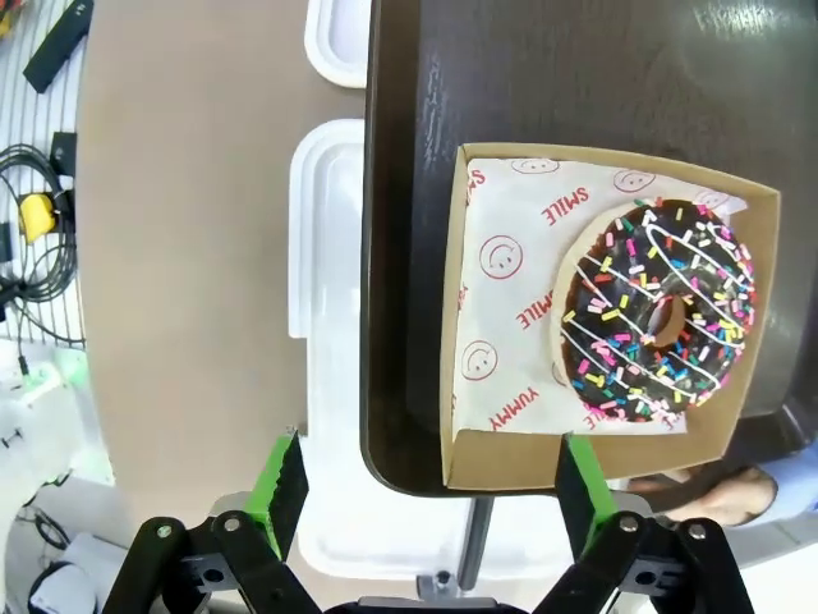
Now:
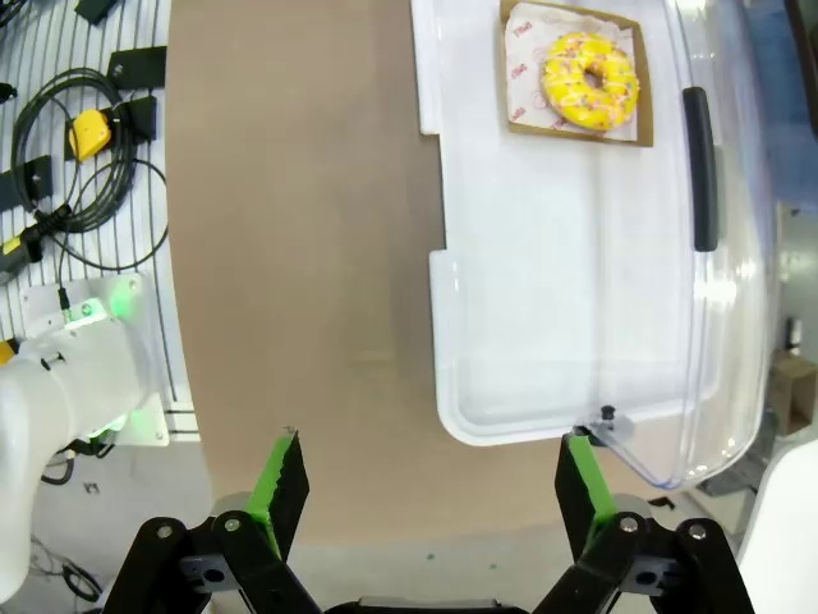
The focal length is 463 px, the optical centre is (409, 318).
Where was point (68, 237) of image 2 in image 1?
[27, 303]
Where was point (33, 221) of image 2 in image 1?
out of view
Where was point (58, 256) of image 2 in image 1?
[18, 319]
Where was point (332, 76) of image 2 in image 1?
[217, 251]
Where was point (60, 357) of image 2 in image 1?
[18, 434]
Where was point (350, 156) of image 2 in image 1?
[232, 335]
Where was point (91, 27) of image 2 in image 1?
[38, 96]
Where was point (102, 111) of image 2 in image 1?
[47, 196]
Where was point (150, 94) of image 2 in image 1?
hidden
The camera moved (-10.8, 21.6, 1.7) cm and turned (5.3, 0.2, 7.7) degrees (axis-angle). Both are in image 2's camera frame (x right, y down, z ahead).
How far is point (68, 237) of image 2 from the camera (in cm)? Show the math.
Match in image 1: (27, 303)
Lens distortion: too large to triangulate
Depth by eye: about 51.1 cm
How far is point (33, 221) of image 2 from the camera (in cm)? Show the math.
Match in image 1: out of view, so can't triangulate
Depth by eye: about 49.4 cm
